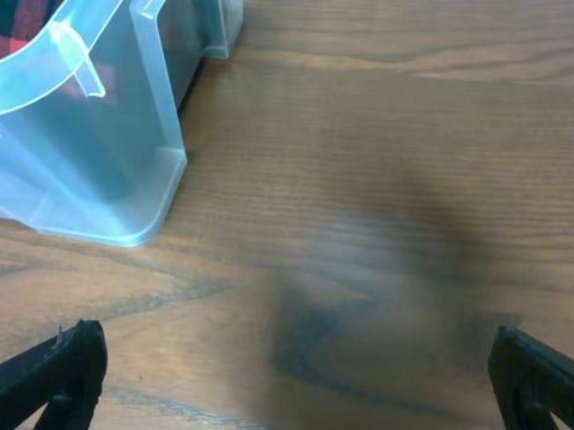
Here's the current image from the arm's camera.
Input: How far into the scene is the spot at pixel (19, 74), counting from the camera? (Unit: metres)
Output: around 0.109 m
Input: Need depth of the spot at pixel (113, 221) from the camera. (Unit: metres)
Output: around 0.204 m
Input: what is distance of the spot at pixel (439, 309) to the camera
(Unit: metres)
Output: around 0.203 m
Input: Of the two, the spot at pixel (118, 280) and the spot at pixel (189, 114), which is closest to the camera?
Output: the spot at pixel (118, 280)
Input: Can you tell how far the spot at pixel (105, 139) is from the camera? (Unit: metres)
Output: around 0.174 m
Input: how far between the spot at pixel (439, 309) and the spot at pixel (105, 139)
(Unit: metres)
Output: around 0.184 m
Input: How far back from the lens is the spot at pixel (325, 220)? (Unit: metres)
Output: around 0.232 m
